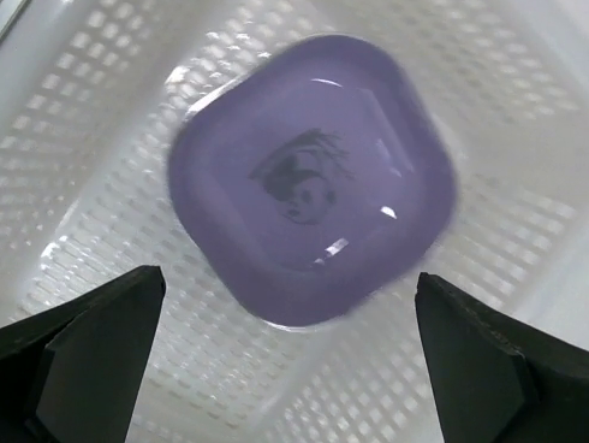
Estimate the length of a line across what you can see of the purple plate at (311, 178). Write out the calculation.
Real size ≈ 14.5 cm
Edges: (202, 250), (426, 113)
Size in pixels = √((426 - 202)² + (250 - 113)²) = 263 px
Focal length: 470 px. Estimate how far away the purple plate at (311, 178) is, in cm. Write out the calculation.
Depth = focal length · real size / size in pixels = 470 · 14.5 / 263 = 25.9 cm
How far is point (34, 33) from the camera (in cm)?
17.2
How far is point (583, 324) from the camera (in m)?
0.386
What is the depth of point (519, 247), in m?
0.263
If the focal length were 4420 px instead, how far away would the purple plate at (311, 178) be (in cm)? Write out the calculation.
Depth = focal length · real size / size in pixels = 4420 · 14.5 / 263 = 243.7 cm
